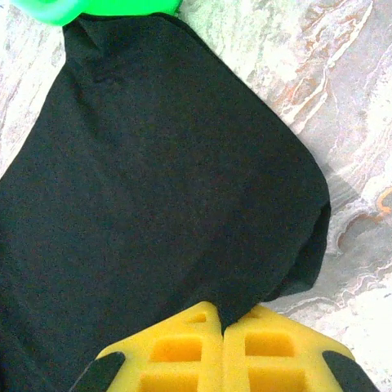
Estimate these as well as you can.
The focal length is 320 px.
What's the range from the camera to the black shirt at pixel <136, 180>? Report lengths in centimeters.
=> Approximately 29.8 centimeters.
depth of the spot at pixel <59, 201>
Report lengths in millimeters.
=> Looks like 381 millimeters.
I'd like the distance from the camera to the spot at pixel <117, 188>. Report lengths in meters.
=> It's about 0.314 meters away.
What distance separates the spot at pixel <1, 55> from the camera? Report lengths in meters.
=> Somewhere near 0.522 meters.
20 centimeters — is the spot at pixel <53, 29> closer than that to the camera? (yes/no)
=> no
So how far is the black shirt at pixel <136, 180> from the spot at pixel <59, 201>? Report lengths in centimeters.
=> Estimated: 13.6 centimeters.
